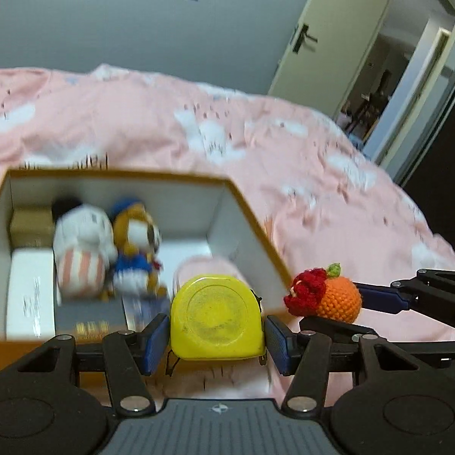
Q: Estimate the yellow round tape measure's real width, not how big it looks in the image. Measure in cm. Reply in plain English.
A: About 5 centimeters.
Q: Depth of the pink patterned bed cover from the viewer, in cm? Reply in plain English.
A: Around 60 centimeters.
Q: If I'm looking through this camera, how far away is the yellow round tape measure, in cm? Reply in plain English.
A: Somewhere near 14 centimeters.
